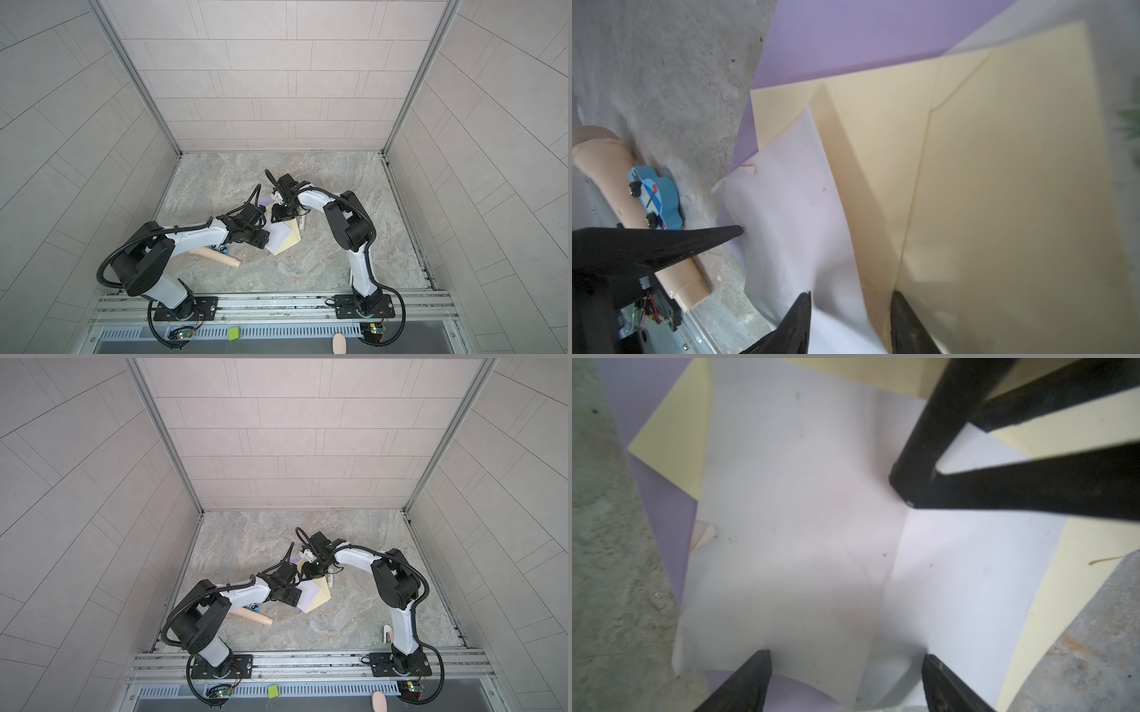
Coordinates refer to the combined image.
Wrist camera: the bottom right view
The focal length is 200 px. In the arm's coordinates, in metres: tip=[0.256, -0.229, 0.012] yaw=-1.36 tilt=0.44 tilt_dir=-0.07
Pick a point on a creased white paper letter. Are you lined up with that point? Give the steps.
Creased white paper letter: at (818, 542)
Spot straight below the gripper: (842, 655)
Offset right in the picture: about -0.012 m
Offset up in the picture: about 0.053 m
Picture right, in the arm's axes = (cos(yaw), sin(yaw)) = (cos(-1.36), sin(-1.36)) = (0.209, -0.978)
Picture up, in the arm's axes = (-sin(yaw), cos(yaw)) = (0.978, 0.209)
Move = offset right * picture right + offset up * picture up = -0.012 * (0.209, -0.978) + 0.053 * (0.978, 0.209) = (0.049, 0.023) m
New position = tip + move = (0.256, -0.229) + (0.049, 0.023) = (0.305, -0.206) m
Length of the move = sqrt(0.049^2 + 0.023^2) = 0.054 m
Lined up (within 0.02 m)? 0.054 >= 0.02, so no
